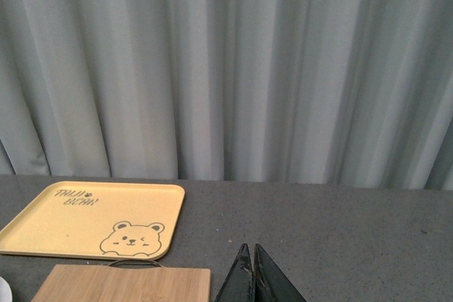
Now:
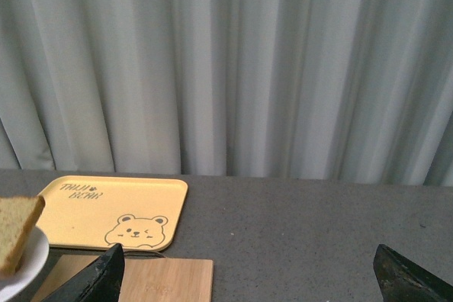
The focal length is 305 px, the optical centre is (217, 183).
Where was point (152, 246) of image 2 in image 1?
[148, 255]
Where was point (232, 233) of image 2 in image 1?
[230, 240]
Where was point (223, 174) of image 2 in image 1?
[221, 178]
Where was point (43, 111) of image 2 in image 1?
[37, 116]
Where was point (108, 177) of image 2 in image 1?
[103, 182]
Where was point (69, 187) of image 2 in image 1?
[64, 193]
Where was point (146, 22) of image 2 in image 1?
[141, 25]
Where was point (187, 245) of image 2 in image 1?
[184, 254]
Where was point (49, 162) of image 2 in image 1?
[44, 167]
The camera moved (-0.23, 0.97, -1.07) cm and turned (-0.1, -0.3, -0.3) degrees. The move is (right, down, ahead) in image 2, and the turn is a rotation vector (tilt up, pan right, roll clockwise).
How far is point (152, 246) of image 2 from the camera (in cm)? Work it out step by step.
Same point in image 1: (148, 255)
Lens distortion: small
Corrected for the turn = (148, 255) rotated by (0.1, 0.3, 0.3) degrees = (149, 254)
Shift in y = 254 - 246 = 8 px, too small to triangulate
Depth by eye ≈ 50.5 cm
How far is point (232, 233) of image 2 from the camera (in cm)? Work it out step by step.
Same point in image 1: (230, 240)
Lens distortion: small
Corrected for the turn = (230, 240) rotated by (0.1, 0.3, 0.3) degrees = (231, 240)
Shift in y = 240 - 233 = 7 px, too small to triangulate
Depth by eye ≈ 54.0 cm
